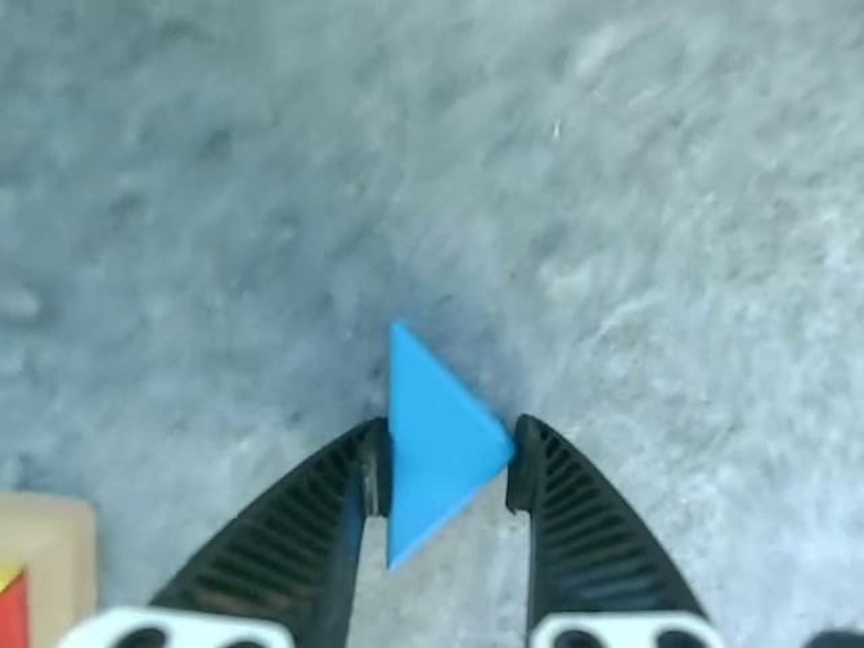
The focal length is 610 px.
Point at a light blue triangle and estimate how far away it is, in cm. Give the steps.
Pixel: (435, 452)
Edges: (390, 444), (513, 445)
Span in the image = sqrt((513 - 390)^2 + (445 - 444)^2) = 123 px
True span: about 2.4 cm
Distance from the camera = focal length * true span / span in the image = 610 * 2.4 / 123 = 11.9 cm
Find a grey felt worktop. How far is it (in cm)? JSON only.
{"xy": [648, 203], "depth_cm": 13.1}
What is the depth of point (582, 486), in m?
0.10
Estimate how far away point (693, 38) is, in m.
0.12
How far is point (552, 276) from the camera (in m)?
0.13
